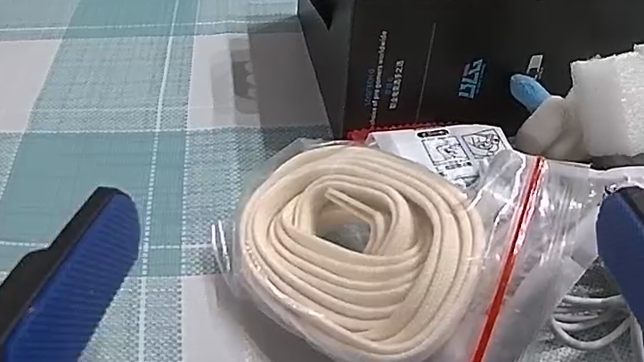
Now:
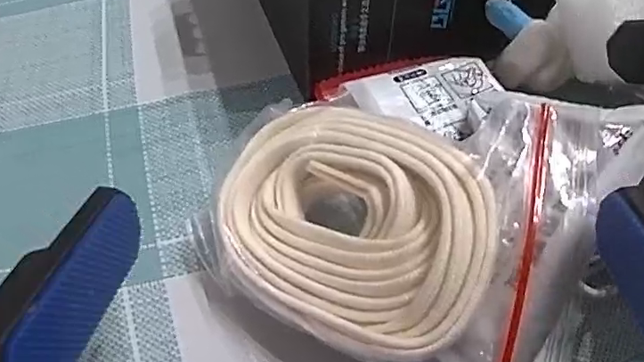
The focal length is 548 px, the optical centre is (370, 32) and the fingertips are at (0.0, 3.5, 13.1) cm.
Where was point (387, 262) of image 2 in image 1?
[379, 276]
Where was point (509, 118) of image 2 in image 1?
[505, 165]
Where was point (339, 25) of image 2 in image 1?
[374, 81]
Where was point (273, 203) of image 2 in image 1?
[290, 220]
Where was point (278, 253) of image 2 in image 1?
[287, 262]
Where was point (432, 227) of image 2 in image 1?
[424, 251]
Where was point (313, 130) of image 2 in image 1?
[335, 163]
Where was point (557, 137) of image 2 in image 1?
[547, 187]
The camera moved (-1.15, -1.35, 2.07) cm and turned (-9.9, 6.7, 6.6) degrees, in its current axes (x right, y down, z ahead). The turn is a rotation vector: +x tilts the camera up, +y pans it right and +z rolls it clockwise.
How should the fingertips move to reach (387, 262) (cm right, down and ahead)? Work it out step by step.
Match in image 1: (379, 276)
Lens distortion: noticeable, but triangulation still works here
Without the rotation = (379, 276) rotated by (9.9, -6.7, -6.6) degrees = (337, 171)
Disparity in y = 171 - 262 = -91 px
Pixels from centre = 171 - 32 = 139 px
Depth = (focal length · move down - pixels from centre · move ahead) / disparity = (548 · (-1.35) - 139 · 2.07) / (-91) = (-739.8 - 287.73) / (-91) = -1027.53 / (-91) = 11.3 cm
Right of the camera ≈ 0.4 cm
Down from the camera ≈ 5.0 cm
From the fingertips = (right, down, depth) - fingertips = (0.4, 5.0, 11.3) - (0.0, 3.5, 13.1) = (0.4, 1.5, -1.8) cm
Would closing now pinch that exact spot? maybe
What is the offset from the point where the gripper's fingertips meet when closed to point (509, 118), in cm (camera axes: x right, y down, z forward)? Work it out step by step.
Match in image 1: (505, 165)
Lens distortion: small
Without the rotation = (505, 165) rotated by (9.9, -6.7, -6.6) degrees = (445, 54)
Disparity in x = 445 - 509 = -64 px
Pixels from centre = 445 - 370 = 75 px
Depth = (focal length · move right - pixels from centre · move ahead) / disparity = (548 · (-1.15) - 75 · 2.07) / (-64) = (-630.2 - 155.25) / (-64) = -785.45 / (-64) = 12.3 cm
Right of the camera = (x - centre x) · depth / focal length = (509 - 370) · 12.3 / 548 = 3.1 cm
Down from the camera = (y - centre y) · depth / focal length = (118 - 32) · 12.3 / 548 = 1.9 cm
From the fingertips = (right, down, depth) - fingertips = (3.1, 1.9, 12.3) - (0.0, 3.5, 13.1) = (3.1, -1.6, -0.8) cm
Would closing now pinch that exact spot? maybe
